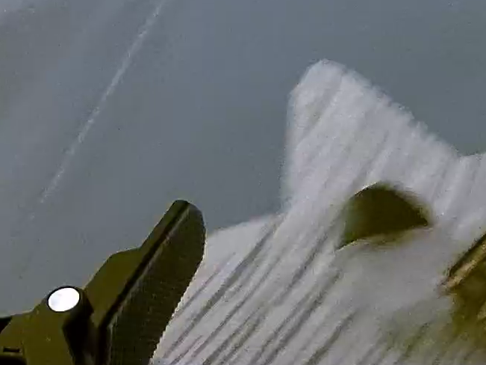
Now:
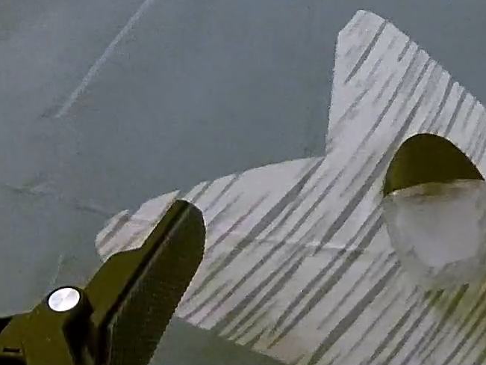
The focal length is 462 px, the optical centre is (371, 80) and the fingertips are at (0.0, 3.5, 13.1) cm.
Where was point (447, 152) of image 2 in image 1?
[403, 199]
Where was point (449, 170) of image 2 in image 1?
[402, 219]
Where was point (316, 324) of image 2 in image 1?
out of view
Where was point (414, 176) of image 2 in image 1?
[370, 226]
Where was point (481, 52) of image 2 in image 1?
[445, 86]
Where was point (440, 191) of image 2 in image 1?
[397, 238]
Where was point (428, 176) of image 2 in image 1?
[383, 226]
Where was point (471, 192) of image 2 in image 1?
[424, 239]
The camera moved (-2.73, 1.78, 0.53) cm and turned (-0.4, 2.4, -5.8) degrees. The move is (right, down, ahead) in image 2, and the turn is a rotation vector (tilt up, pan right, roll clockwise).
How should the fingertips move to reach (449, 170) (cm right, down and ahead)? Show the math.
Same point in image 1: (402, 219)
Lens distortion: small
With the camera's turn undone = (402, 219) rotated by (0.4, -2.4, 5.8) degrees = (369, 217)
Disparity in x = 369 - 449 = -80 px
Pixels from centre = 369 - 371 = -2 px
Depth = (focal length * move right - pixels from centre * move ahead) / disparity = (462 * (-2.73) - (-2) * 0.53) / (-80) = (-1261.26 - (-1.06)) / (-80) = -1260.2 / (-80) = 15.8 cm
Right of the camera = (x - centre x) * depth / focal length = (449 - 371) * 15.8 / 462 = 2.7 cm
Down from the camera = (y - centre y) * depth / focal length = (170 - 80) * 15.8 / 462 = 3.1 cm
From the fingertips = (right, down, depth) - fingertips = (2.7, 3.1, 15.8) - (0.0, 3.5, 13.1) = (2.7, -0.4, 2.7) cm
Between the fingers? no
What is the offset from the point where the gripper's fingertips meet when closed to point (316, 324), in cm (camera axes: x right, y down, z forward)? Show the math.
Same point in image 1: out of view, so can't triangulate
Estimated depth ≈ 12.1 cm
Right of the camera ≈ -1.6 cm
Down from the camera ≈ 7.1 cm
From the fingertips = (right, down, depth) - fingertips = (-1.6, 7.1, 12.1) - (0.0, 3.5, 13.1) = (-1.6, 3.6, -1.0) cm
Between the fingers? no
